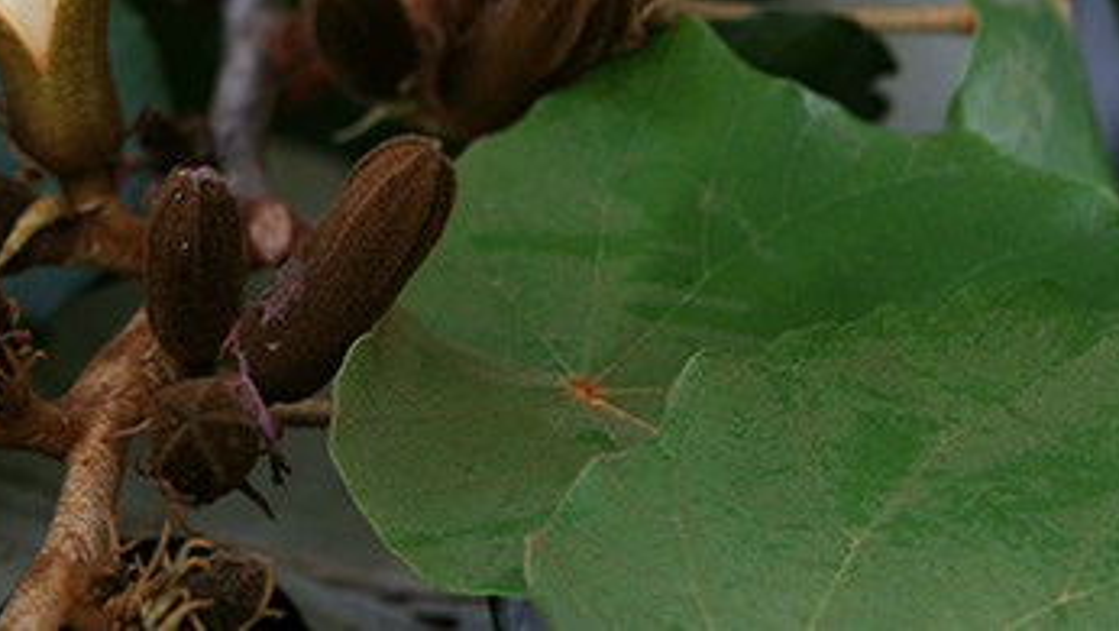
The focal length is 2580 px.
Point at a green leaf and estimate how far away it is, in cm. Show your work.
Position in the image: (671, 283)
Endpoints: (341, 419), (1097, 186)
Span in pixels = sqrt((1097 - 341)^2 + (419 - 186)^2) = 791 px
Actual span: about 9.0 cm
Depth = focal length * actual span / span in pixels = 2580 * 9.0 / 791 = 29.4 cm
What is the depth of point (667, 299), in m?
0.291
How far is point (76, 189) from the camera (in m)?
0.301
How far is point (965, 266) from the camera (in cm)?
29.1
